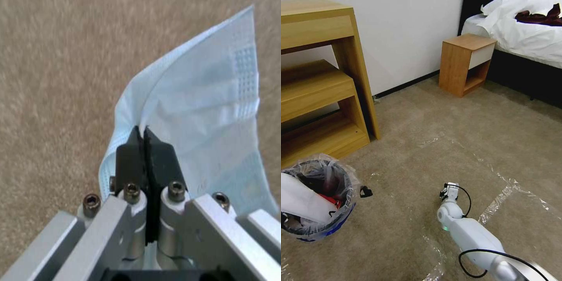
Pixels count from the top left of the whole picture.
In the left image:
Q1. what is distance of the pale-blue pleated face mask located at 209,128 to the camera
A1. 18.4 centimeters

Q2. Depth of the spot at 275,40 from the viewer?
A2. 24.1 centimeters

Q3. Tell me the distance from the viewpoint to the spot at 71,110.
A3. 21.1 centimeters

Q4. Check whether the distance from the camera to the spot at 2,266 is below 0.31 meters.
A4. Yep

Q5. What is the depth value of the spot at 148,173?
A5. 11.0 centimeters

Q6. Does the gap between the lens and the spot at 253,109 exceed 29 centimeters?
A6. Nope

